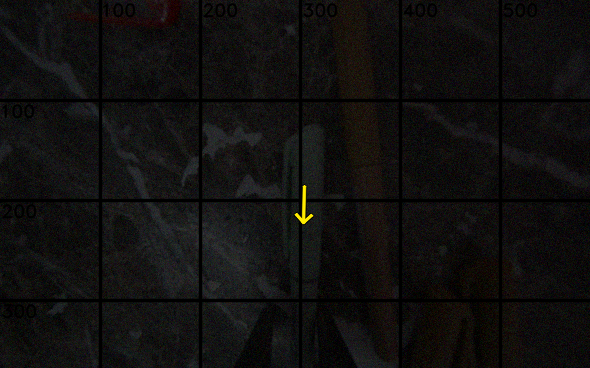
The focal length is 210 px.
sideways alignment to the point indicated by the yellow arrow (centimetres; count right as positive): 0.4
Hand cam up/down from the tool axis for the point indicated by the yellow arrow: up
